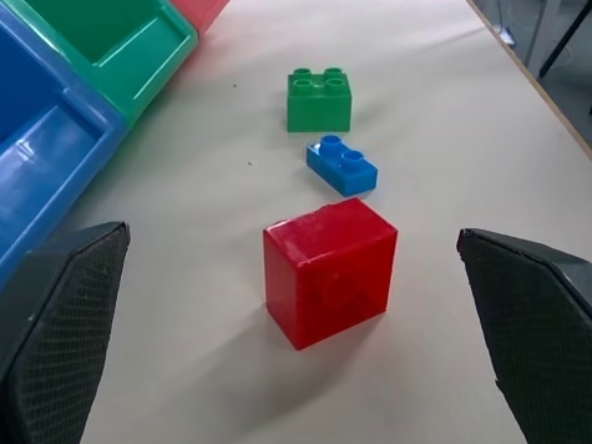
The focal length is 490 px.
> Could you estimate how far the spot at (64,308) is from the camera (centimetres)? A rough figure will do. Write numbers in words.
Seven centimetres
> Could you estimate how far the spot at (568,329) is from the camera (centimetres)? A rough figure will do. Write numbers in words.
Seven centimetres
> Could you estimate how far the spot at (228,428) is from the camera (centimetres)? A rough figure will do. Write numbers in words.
Thirteen centimetres
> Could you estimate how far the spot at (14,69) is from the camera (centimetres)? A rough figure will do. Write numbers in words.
Eighteen centimetres
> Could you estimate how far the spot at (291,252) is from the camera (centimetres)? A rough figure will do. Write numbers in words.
Thirteen centimetres
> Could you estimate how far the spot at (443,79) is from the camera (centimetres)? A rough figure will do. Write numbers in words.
Thirty-one centimetres
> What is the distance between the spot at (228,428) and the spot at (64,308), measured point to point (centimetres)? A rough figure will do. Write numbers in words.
Eight centimetres
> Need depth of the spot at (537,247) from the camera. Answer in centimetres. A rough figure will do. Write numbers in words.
Nine centimetres
